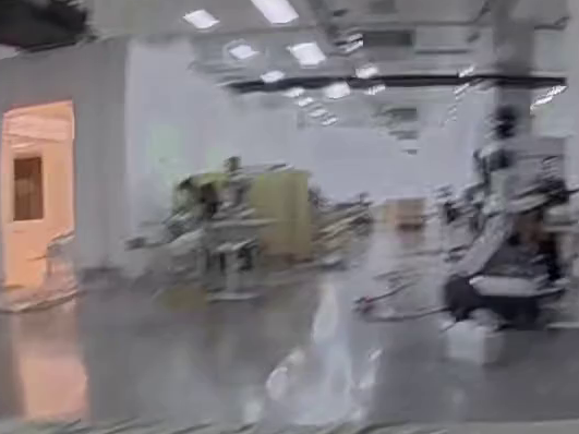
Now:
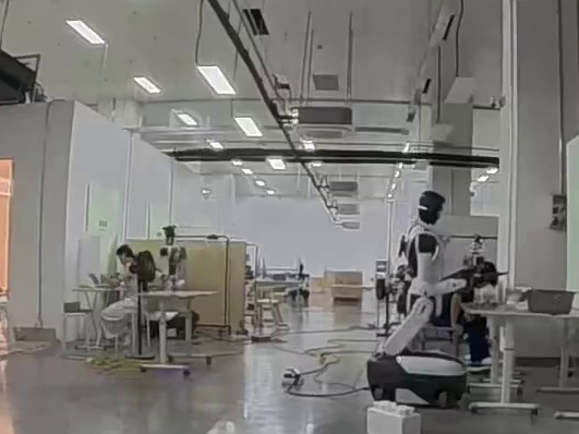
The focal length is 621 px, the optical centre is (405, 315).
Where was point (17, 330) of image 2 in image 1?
[83, 270]
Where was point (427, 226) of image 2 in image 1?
[503, 142]
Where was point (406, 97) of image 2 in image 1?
[467, 18]
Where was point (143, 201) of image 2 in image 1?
[202, 135]
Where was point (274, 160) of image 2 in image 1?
[333, 88]
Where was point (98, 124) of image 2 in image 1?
[154, 61]
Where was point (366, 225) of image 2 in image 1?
[427, 150]
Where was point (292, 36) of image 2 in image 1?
out of view
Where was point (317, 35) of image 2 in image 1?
out of view
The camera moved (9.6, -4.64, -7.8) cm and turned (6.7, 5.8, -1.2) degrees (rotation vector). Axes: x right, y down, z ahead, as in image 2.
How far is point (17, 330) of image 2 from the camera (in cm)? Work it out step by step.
In image 1: (83, 270)
Lens distortion: too large to triangulate
Depth by eye: about 637.6 cm
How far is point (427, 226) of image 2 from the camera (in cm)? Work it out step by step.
In image 1: (503, 142)
Lens distortion: too large to triangulate
Depth by eye: about 448.2 cm
